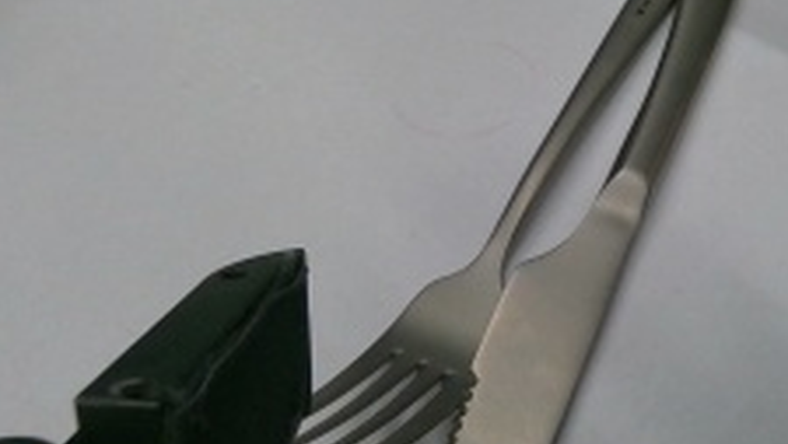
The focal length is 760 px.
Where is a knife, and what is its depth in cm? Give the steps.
Location: (562, 281)
Opposite edges: (512, 276), (603, 313)
Apparent span = √((603 - 512)² + (313 - 276)²) = 98 px
Actual span ≈ 2.1 cm
Distance = focal length × actual span / apparent span = 760 × 2.1 / 98 = 16.3 cm
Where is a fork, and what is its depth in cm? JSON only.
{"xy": [415, 368], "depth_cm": 15.3}
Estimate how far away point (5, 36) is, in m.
0.243
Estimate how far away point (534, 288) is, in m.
0.163
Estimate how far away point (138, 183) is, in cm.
19.6
